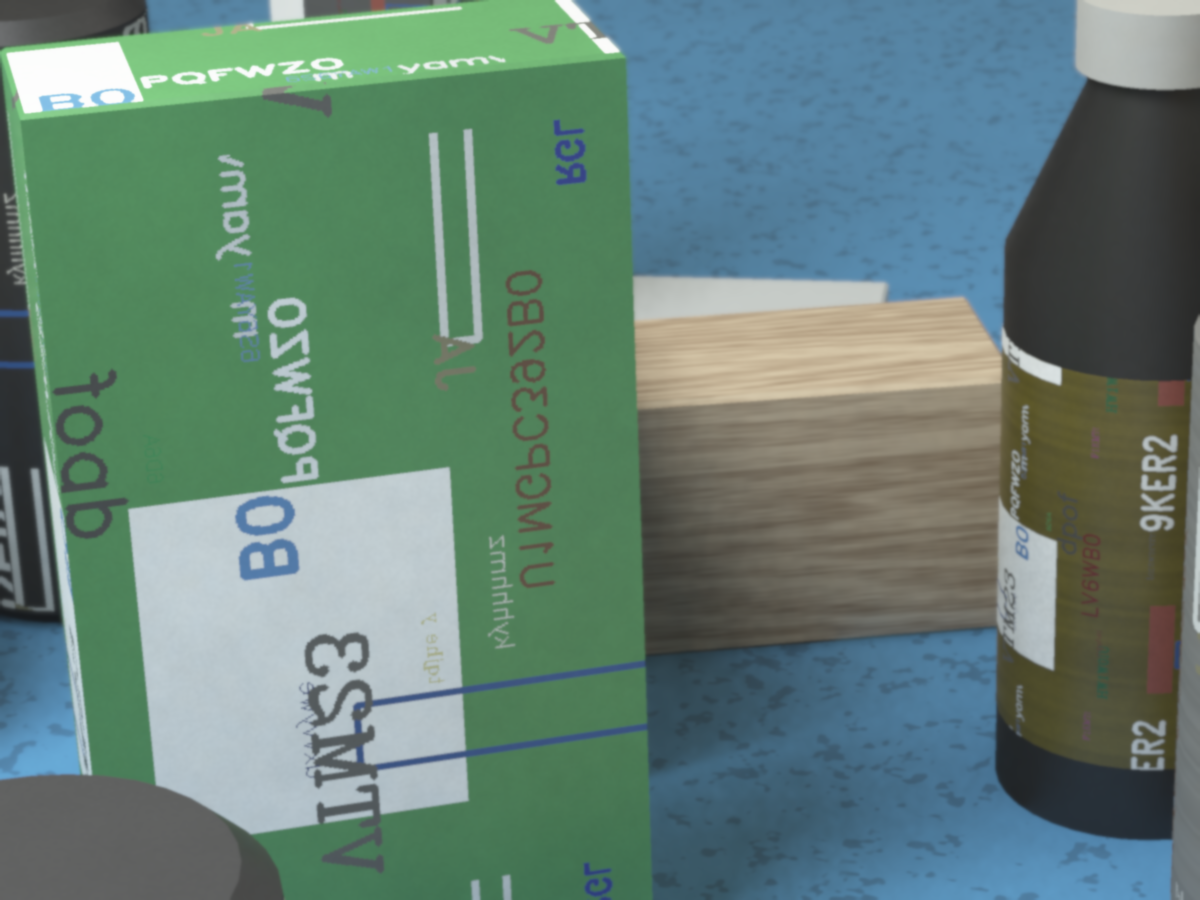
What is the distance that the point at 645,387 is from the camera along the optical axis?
2.128ft

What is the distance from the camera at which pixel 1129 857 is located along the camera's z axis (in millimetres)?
583

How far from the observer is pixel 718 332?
26.61 inches

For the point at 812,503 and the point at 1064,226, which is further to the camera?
the point at 812,503

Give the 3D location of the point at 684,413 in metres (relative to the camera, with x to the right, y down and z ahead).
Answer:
(0.017, -0.007, 0.643)

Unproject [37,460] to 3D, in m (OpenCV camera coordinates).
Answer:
(-0.118, 0.002, 0.669)

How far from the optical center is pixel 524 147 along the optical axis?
0.484m

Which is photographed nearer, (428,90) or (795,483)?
(428,90)

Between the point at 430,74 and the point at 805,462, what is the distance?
196 mm

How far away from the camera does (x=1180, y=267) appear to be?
546 mm

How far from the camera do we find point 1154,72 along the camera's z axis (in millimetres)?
543

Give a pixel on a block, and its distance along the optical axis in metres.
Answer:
[817,475], 0.651 metres

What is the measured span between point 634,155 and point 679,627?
1.121ft

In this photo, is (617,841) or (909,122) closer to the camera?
(617,841)

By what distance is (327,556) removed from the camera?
0.501 m

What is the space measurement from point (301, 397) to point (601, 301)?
4.9 centimetres

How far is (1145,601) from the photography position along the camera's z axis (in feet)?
1.867

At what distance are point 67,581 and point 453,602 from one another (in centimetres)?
6.1
